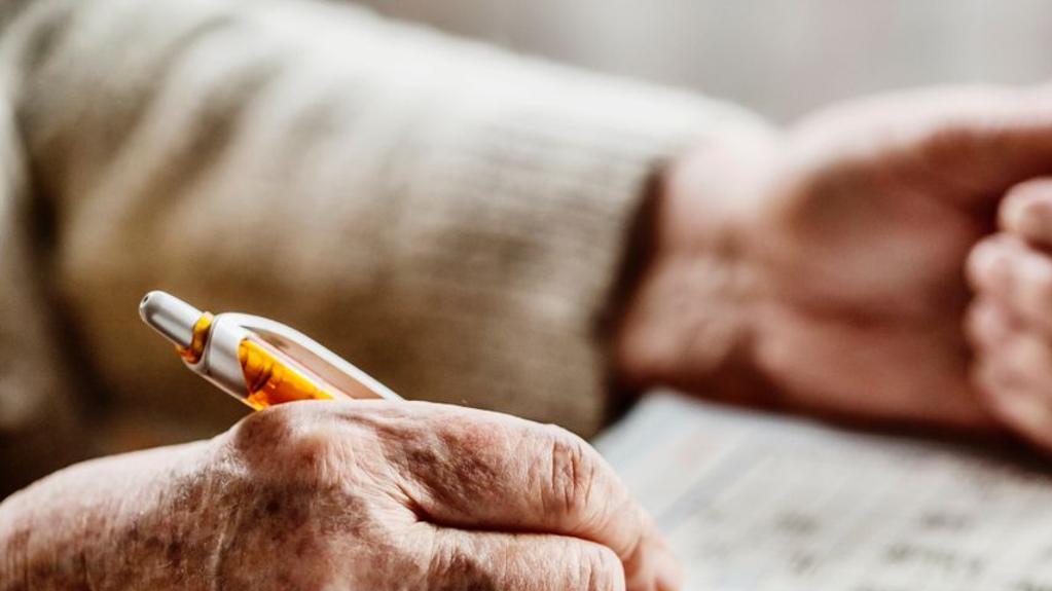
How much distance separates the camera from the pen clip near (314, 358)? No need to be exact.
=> 37 cm
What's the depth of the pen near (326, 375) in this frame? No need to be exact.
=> 37 cm
